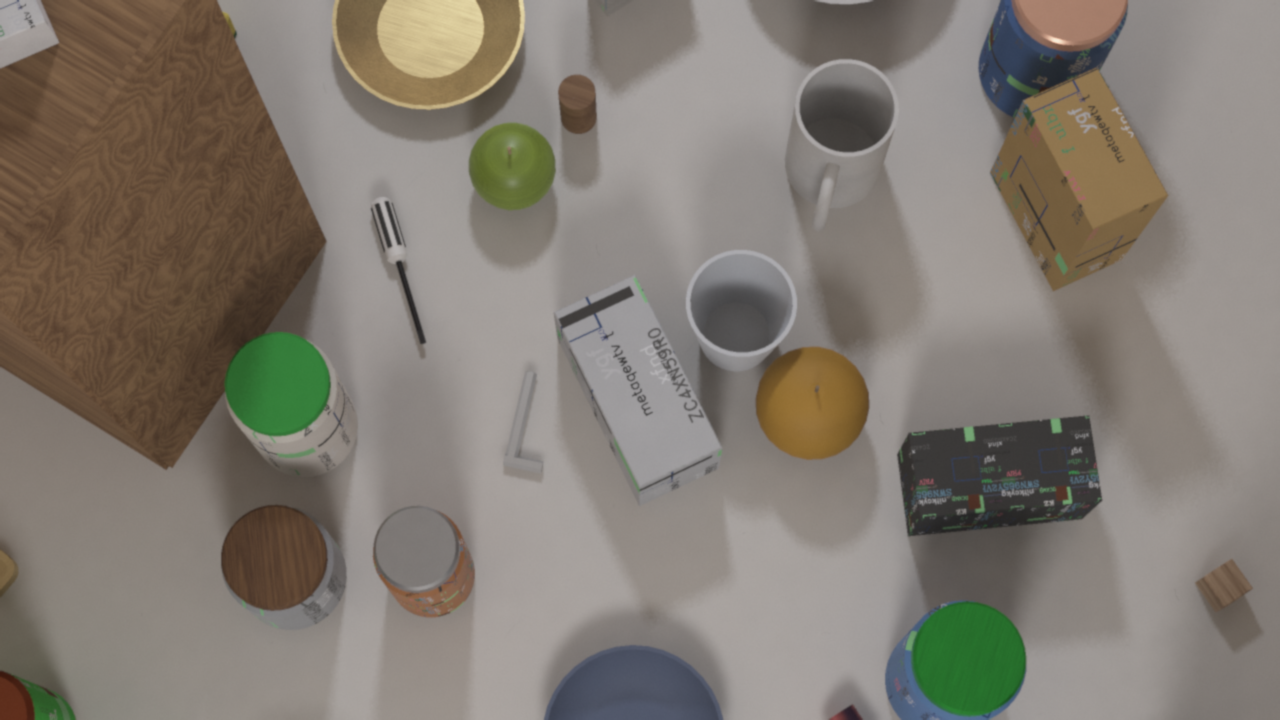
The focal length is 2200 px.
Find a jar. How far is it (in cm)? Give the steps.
Location: (291, 404)
Endpoints: (246, 434), (336, 374)
Size in pixels = √((336 − 246)² + (434 − 374)²) = 108 px
True size ≈ 7.3 cm
Depth = focal length × true size / size in pixels = 2200 × 7.3 / 108 = 148.7 cm
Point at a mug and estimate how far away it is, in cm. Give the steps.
Location: (840, 123)
Endpoints: (790, 130), (884, 160)
Size in pixels = √((884 − 790)² + (160 − 130)²) = 99 px
True size ≈ 7.1 cm
Depth = focal length × true size / size in pixels = 2200 × 7.1 / 99 = 157.8 cm
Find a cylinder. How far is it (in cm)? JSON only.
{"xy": [577, 104], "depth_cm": 161.2}
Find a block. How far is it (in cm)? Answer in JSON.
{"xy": [1223, 585], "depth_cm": 155.0}
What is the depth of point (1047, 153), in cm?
150.7
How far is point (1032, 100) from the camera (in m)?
1.507
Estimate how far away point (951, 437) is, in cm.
152.7
